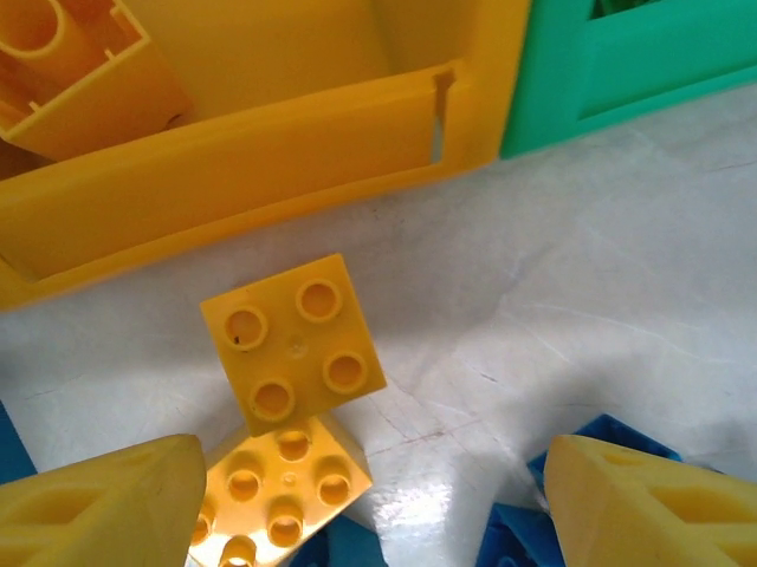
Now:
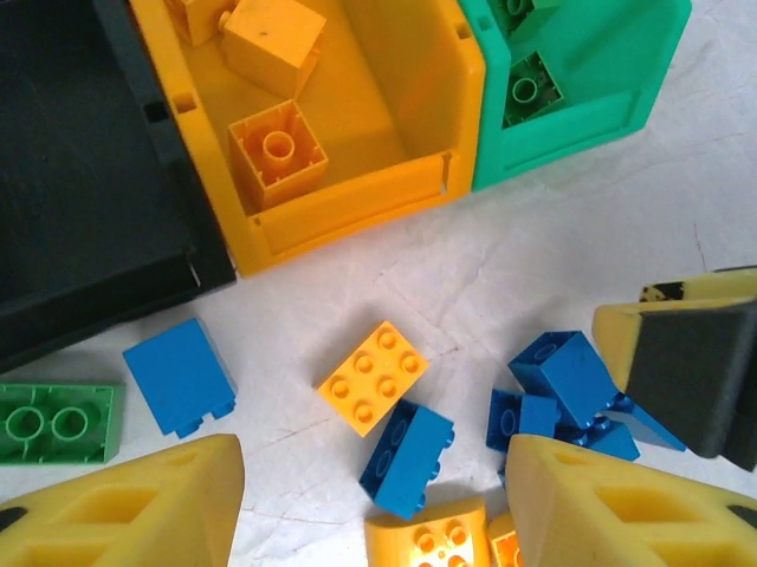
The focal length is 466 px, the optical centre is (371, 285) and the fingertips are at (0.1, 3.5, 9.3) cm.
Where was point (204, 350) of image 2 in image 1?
out of view
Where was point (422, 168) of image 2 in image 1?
[387, 102]
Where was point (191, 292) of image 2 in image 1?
out of view
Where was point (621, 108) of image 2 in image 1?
out of view
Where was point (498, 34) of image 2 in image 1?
out of view
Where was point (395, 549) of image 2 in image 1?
out of view
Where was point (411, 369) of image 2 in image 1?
[333, 493]
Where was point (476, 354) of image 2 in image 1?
[472, 444]
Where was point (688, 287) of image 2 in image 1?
out of view
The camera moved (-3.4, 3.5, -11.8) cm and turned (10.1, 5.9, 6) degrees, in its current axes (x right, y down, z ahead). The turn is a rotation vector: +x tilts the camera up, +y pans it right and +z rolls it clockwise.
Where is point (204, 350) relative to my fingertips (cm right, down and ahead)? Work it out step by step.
Match in image 1: out of view, so can't triangulate
Estimated depth ~ 19.4 cm
Right of the camera = (x - centre x) * depth / focal length = (204 - 371) * 19.4 / 466 = -7.0 cm
Down from the camera = (y - centre y) * depth / focal length = (350 - 285) * 19.4 / 466 = 2.7 cm
Offset = (right, down, depth) - fingertips = (-7.0, 2.7, 19.4) - (0.1, 3.5, 9.3) = (-7.1, -0.8, 10.1) cm
Would the fingertips close on that exact spot? no
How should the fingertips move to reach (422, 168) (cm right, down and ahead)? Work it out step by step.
Match in image 1: (387, 102)
Lens distortion: small
Without the rotation = (387, 102) rotated by (-10.1, -5.9, -6) degrees = (325, 193)
Disparity in x = 325 - 422 = -97 px
Pixels from centre = 325 - 371 = -46 px
Depth = (focal length * move right - pixels from centre * move ahead) / disparity = (466 * (-3.4) - (-46) * (-11.8)) / (-97) = (-1584.4 - 542.8) / (-97) = -2127.2 / (-97) = 21.9 cm
Right of the camera = (x - centre x) * depth / focal length = (422 - 371) * 21.9 / 466 = 2.4 cm
Down from the camera = (y - centre y) * depth / focal length = (168 - 285) * 21.9 / 466 = -5.5 cm
Offset = (right, down, depth) - fingertips = (2.4, -5.5, 21.9) - (0.1, 3.5, 9.3) = (2.3, -9.0, 12.6) cm
Would the fingertips close on that exact spot? no
